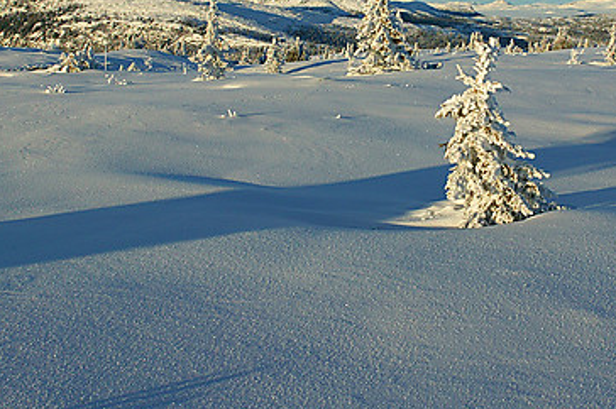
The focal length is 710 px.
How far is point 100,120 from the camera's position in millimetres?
13884

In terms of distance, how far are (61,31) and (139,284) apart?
72.3 metres

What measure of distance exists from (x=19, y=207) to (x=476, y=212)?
17.4ft

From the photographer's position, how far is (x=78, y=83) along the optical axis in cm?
2081

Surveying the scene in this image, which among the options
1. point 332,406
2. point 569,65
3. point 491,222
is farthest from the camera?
point 569,65

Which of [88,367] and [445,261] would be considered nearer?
[88,367]

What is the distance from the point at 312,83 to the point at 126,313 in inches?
619

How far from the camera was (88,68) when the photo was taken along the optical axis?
28580mm

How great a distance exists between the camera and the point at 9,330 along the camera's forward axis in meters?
4.97

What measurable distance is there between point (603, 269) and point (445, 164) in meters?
5.94

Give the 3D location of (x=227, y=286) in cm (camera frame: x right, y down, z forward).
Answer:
(-60, 61, 582)

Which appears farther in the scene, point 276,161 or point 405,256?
point 276,161

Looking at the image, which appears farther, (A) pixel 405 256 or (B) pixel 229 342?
(A) pixel 405 256

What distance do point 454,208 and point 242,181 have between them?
3373mm

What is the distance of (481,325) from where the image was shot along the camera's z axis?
16.2 ft

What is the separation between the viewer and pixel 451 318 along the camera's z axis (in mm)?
5092

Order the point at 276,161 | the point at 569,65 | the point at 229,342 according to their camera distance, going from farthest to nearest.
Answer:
the point at 569,65
the point at 276,161
the point at 229,342

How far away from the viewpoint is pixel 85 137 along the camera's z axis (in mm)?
12620

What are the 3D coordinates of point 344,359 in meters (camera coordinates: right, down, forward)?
(0.24, 0.92, 4.52)

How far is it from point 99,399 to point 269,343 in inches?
42.6

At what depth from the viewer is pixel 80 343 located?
4.74m

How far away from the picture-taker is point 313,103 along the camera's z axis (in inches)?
661

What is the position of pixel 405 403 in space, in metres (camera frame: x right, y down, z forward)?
(0.54, 1.05, 4.00)
